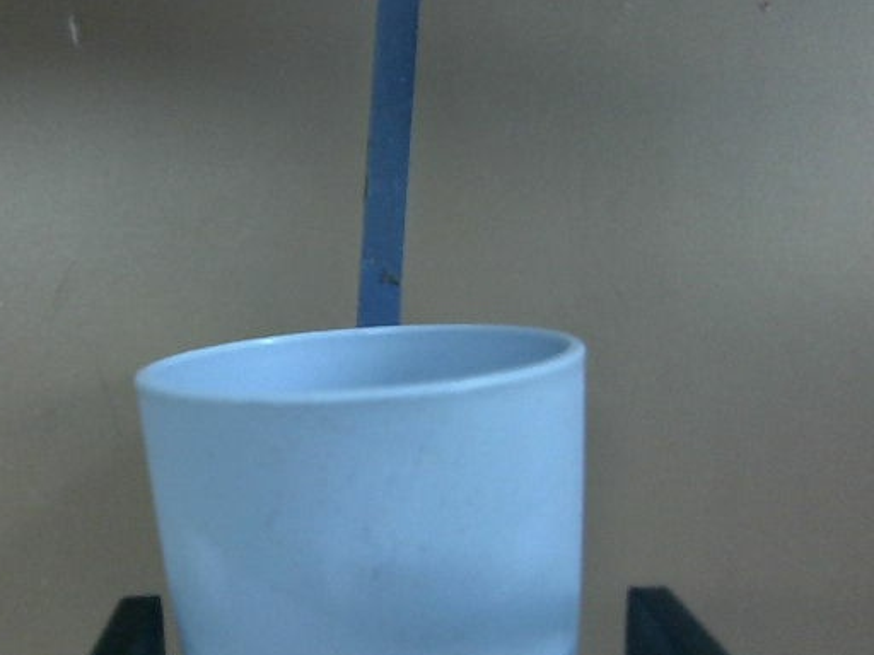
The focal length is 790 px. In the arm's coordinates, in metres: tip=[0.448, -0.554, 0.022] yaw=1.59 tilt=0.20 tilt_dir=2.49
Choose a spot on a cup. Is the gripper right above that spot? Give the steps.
Cup: pixel (367, 488)
Going straight down, the gripper lands at: (390, 613)
Offset right in the picture ≈ -0.010 m
Offset up in the picture ≈ 0.031 m
Picture right, in the arm's axes = (cos(yaw), sin(yaw)) = (cos(1.59), sin(1.59)) = (-0.019, 1.000)
Picture up, in the arm's axes = (-sin(yaw), cos(yaw)) = (-1.000, -0.019)
Move = offset right * picture right + offset up * picture up = -0.010 * (-0.019, 1.000) + 0.031 * (-1.000, -0.019) = (-0.031, -0.011) m
New position = tip + move = (0.448, -0.554) + (-0.031, -0.011) = (0.417, -0.565) m
Length of the move = sqrt((-0.031)^2 + (-0.011)^2) = 0.033 m
Lined up (within 0.02 m)? 0.033 >= 0.02, so no
